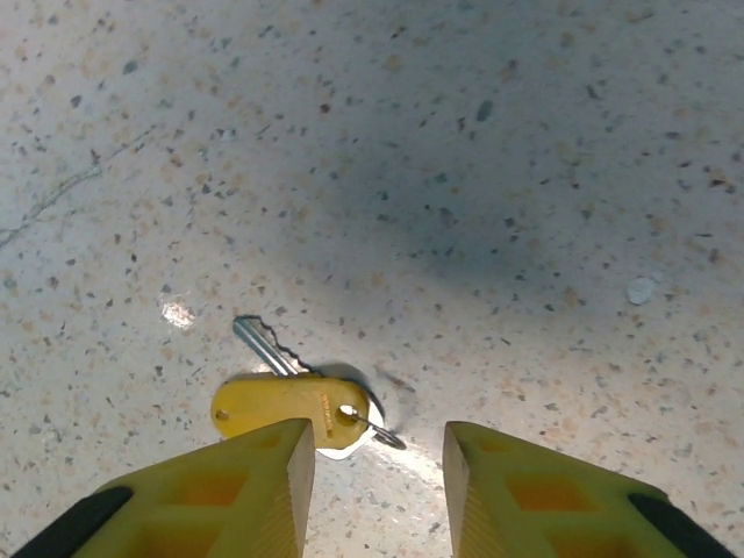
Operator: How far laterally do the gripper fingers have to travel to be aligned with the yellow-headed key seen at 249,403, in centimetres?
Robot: Left 3.9 centimetres.
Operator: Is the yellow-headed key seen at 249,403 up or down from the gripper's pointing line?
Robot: Down.
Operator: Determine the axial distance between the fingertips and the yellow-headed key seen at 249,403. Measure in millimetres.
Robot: 36 millimetres.
